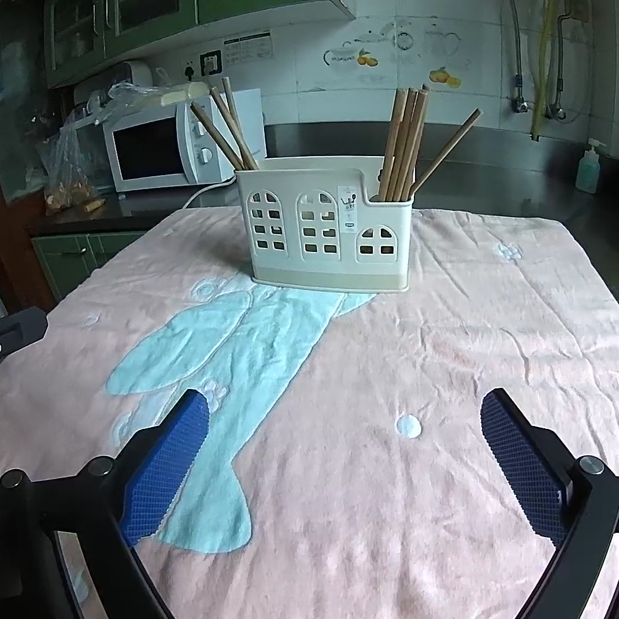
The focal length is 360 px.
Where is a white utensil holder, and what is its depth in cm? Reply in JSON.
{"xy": [315, 232], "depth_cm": 38.0}
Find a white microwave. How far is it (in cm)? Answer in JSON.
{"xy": [155, 148], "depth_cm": 85.2}
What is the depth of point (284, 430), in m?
0.259
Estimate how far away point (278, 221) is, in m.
0.385
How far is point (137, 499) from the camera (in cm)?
6.1
